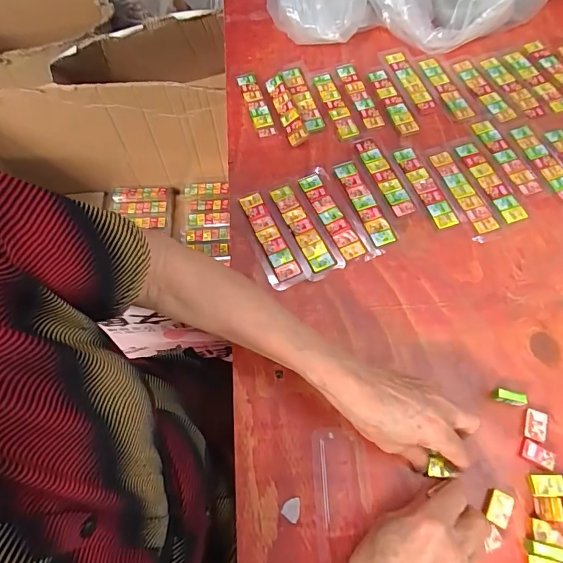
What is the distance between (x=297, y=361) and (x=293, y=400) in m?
0.078

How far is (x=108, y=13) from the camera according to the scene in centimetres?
127.7

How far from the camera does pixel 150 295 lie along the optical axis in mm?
358

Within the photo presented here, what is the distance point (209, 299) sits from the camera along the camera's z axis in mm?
347

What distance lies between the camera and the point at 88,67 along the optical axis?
0.994 meters

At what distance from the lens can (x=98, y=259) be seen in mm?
284

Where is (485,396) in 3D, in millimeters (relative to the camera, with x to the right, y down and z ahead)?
(194, 109, 400)

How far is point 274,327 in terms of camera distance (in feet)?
1.139

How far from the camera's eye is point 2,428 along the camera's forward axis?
0.216 meters

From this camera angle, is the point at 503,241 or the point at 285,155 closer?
the point at 503,241

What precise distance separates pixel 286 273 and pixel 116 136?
0.552 m

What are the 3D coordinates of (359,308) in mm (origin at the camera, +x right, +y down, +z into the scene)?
(83, 27, 440)

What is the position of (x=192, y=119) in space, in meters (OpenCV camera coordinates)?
(-0.168, -0.306, 0.749)

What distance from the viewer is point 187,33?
101.1 cm

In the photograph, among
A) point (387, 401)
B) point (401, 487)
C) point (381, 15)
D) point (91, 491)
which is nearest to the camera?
point (91, 491)

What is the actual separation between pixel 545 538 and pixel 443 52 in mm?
599

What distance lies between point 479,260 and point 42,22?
5.391 feet

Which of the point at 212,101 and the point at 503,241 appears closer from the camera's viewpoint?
the point at 503,241

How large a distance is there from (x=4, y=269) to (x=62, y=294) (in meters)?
0.056

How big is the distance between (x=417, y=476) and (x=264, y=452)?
139mm

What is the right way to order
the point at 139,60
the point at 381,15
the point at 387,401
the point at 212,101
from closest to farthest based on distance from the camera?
1. the point at 387,401
2. the point at 381,15
3. the point at 212,101
4. the point at 139,60

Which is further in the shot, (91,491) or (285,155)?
(285,155)

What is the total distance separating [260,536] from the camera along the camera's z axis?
1.172 feet
